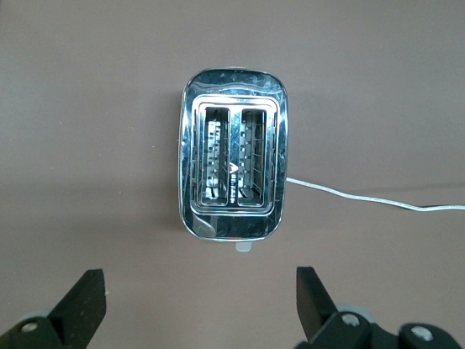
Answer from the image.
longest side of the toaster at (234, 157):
24.7 cm
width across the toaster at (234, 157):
15.4 cm
